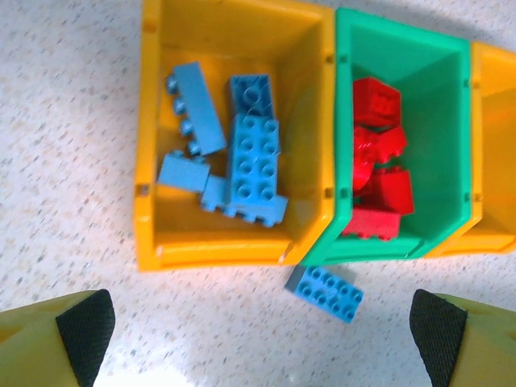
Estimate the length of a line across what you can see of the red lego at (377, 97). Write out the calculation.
True span ≈ 3.8 cm
Endpoints: (377, 80), (377, 126)
Span in the image = 126 - 80 = 46 px
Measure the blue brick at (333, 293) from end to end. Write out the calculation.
True span ≈ 6.6 cm
Endpoints: (293, 272), (357, 307)
Span in the image = √((357 - 293)² + (307 - 272)²) = 73 px
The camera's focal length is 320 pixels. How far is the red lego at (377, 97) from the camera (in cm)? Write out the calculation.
Distance from the camera = focal length · true span / span in the image = 320 · 3.8 / 46 = 26.4 cm
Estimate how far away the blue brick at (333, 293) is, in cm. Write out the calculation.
Distance from the camera = focal length · true span / span in the image = 320 · 6.6 / 73 = 28.9 cm
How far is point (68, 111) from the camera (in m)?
0.224
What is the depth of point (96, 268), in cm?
23.0
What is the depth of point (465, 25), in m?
0.349
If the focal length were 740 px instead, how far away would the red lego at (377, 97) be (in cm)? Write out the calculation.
Distance from the camera = focal length · true span / span in the image = 740 · 3.8 / 46 = 61.1 cm
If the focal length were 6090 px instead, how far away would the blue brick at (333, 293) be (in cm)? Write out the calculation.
Distance from the camera = focal length · true span / span in the image = 6090 · 6.6 / 73 = 550.6 cm
